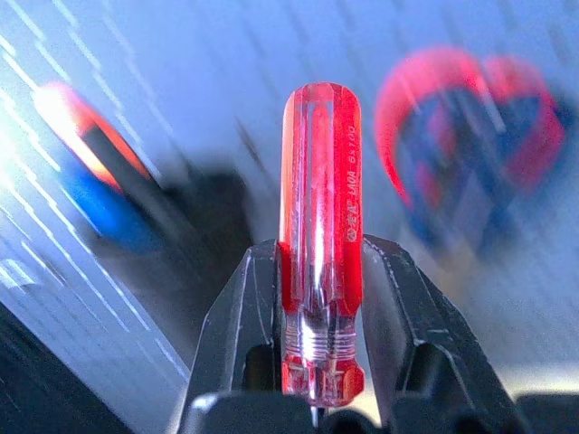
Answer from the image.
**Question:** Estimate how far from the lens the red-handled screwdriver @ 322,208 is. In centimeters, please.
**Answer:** 9.2cm.

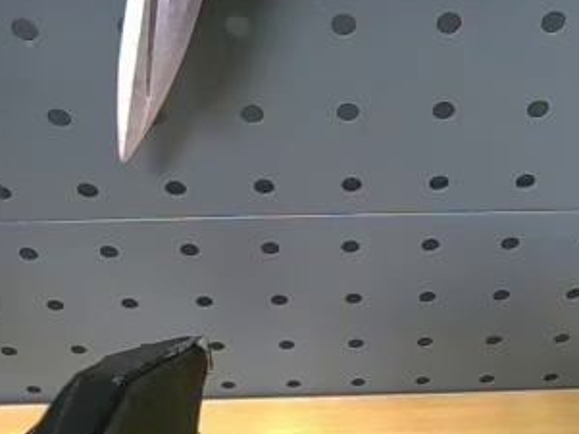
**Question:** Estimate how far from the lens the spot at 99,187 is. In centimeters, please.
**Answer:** 24.1cm.

